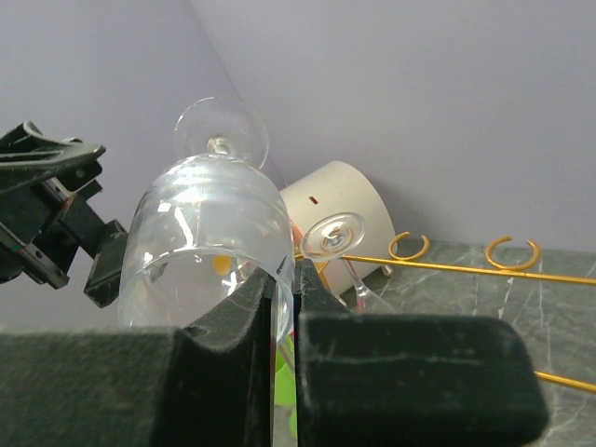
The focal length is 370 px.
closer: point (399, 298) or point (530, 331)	Point (530, 331)
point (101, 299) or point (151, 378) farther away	Point (101, 299)
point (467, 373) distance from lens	3.2 centimeters
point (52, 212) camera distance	29.0 centimeters
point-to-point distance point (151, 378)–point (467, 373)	2.7 centimeters
